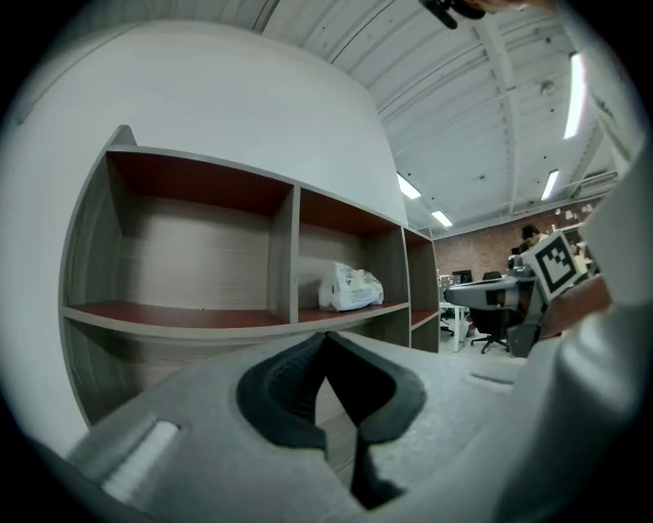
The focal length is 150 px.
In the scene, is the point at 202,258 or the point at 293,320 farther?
the point at 202,258

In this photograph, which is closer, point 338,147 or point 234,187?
point 234,187

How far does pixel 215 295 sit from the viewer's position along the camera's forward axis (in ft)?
0.790

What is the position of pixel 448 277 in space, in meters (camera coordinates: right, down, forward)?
(2.019, 0.275, 2.166)

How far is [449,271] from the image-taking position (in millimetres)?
4071

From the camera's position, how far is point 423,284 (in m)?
0.547

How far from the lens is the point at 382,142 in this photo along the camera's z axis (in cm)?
76.6

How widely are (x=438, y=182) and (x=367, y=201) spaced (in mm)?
2864

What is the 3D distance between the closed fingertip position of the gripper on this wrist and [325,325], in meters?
0.113

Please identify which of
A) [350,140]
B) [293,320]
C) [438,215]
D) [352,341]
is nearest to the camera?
[352,341]

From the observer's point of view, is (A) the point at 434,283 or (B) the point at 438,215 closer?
(A) the point at 434,283

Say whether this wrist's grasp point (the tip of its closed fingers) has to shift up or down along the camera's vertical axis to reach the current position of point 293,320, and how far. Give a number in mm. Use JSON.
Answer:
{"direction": "down", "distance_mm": 23}

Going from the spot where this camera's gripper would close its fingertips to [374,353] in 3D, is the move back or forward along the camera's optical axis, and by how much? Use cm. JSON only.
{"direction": "back", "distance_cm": 3.5}

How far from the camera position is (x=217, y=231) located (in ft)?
0.846

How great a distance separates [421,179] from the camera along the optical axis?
228.4 centimetres

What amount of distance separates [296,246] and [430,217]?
15.181 ft

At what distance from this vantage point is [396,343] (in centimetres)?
36.5

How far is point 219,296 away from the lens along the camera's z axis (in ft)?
0.802

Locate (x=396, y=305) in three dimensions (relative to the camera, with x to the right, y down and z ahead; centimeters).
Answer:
(15.6, 10.2, 32.2)

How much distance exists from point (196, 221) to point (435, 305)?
0.747 metres

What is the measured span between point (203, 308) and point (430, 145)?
2679mm

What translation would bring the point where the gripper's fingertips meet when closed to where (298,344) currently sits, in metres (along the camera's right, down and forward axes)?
(-0.026, -0.001, -0.021)

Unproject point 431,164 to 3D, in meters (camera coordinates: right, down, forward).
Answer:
(1.643, -1.515, 1.925)

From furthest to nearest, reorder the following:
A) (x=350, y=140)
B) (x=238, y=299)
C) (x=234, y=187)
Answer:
1. (x=350, y=140)
2. (x=238, y=299)
3. (x=234, y=187)

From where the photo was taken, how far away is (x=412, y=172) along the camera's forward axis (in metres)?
2.140

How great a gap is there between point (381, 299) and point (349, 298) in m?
0.096

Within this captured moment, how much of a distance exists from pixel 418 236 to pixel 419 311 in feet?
0.940
